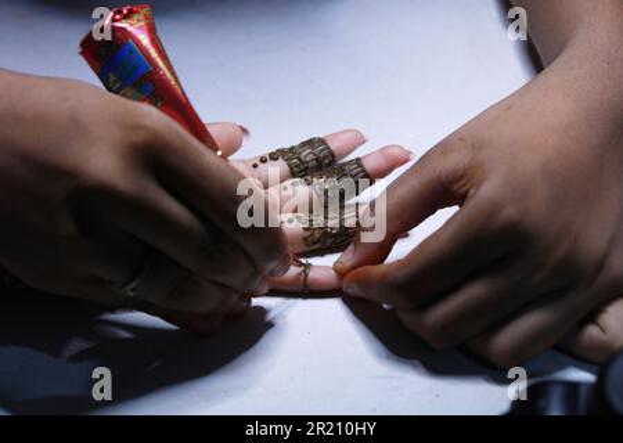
**Question:** I'd like the distance from the camera to the surface at (x=616, y=380). In cm, please. A rough figure will do.
**Answer:** The depth is 41 cm.

**Question:** How far does the camera sit from the silver ring at (x=136, y=278)? In cm, please. A rough figure will do.
**Answer:** Approximately 44 cm.

**Question:** Which sits in front relative to the camera, the surface at (x=319, y=165) or the surface at (x=25, y=362)?
**Answer:** The closer one is the surface at (x=25, y=362).

**Question:** What is the Euclidean distance between the surface at (x=173, y=349) and the silver ring at (x=136, y=278)? In cm, please. A rough figure will do.
**Answer:** Estimated: 5 cm.

**Question:** Could you estimate how far the surface at (x=173, y=349) is from the camera? In cm, please. A rough figure will do.
**Answer:** The surface at (x=173, y=349) sits about 48 cm away.

**Question:** dist the surface at (x=319, y=165) to the surface at (x=25, y=362)? In cm, please. A rough figure will do.
**Answer:** Roughly 18 cm in a straight line.

